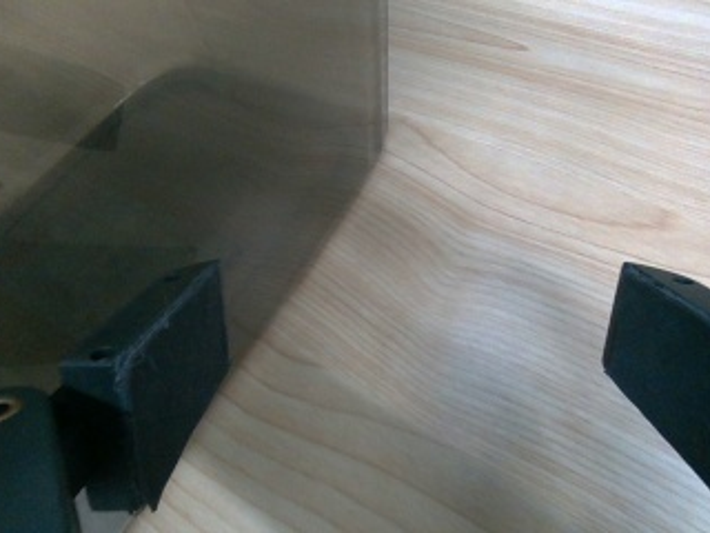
- am i right that the point at <555, 83> is further from camera than the point at <648, 358>
(Y/N)
- Y
- Which of these is closer to the viewer: the point at <269, 456> or the point at <74, 418>? Answer in a sentence.
- Between the point at <269, 456> and the point at <74, 418>, the one that comes first in depth is the point at <74, 418>.
- Give the depth of the point at <615, 138> relative to the camera. Use inches. Answer in a sentence.
- In camera coordinates, the point at <615, 138> has a depth of 6.5 inches.
- Depth to the point at <189, 292>, please. Use inches. Answer in a sentence.
- Seen from the camera, the point at <189, 292> lies at a depth of 3.2 inches.
